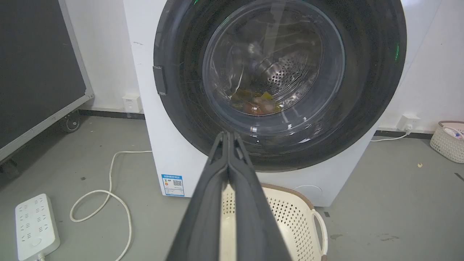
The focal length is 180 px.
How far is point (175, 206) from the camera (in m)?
0.642
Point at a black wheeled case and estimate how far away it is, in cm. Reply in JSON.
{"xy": [36, 73], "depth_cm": 71.7}
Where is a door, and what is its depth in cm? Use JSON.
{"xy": [366, 91], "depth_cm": 35.8}
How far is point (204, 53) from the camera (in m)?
0.387
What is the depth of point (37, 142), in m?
0.903
